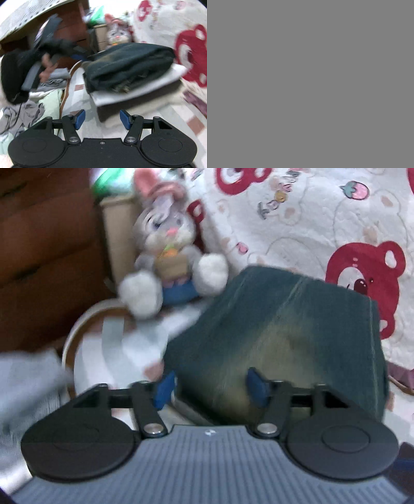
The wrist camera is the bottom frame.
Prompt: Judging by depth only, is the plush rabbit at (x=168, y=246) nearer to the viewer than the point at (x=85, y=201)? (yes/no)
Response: No.

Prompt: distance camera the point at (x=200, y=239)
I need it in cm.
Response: 61.3cm from the camera.

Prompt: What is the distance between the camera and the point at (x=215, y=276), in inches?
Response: About 20.2in from the camera.

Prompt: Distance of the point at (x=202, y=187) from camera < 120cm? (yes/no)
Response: Yes.

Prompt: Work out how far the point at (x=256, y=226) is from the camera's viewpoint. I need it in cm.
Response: I'd say 50.8cm.

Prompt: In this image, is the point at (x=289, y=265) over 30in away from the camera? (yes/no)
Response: No.

